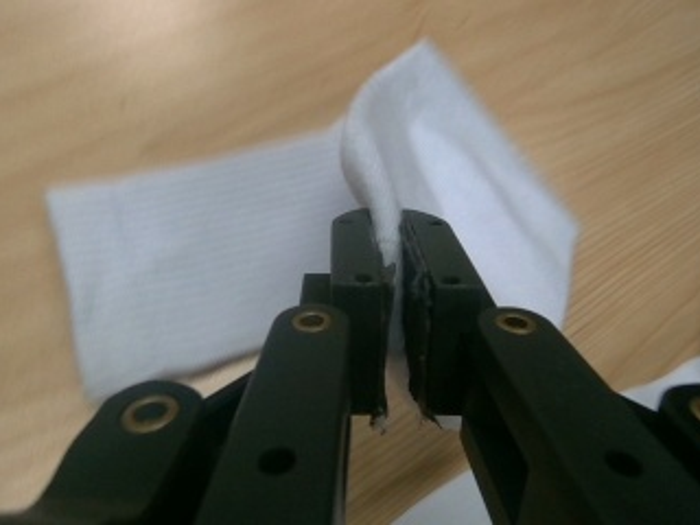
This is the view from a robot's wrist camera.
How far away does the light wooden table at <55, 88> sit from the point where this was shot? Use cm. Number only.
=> 17.5
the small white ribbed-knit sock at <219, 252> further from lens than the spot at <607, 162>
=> nope
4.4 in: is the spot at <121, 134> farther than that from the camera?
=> yep
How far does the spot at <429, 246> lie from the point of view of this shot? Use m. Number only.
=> 0.099
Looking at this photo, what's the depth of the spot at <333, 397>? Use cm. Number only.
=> 6.2
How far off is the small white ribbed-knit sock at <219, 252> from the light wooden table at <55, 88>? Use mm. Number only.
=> 91
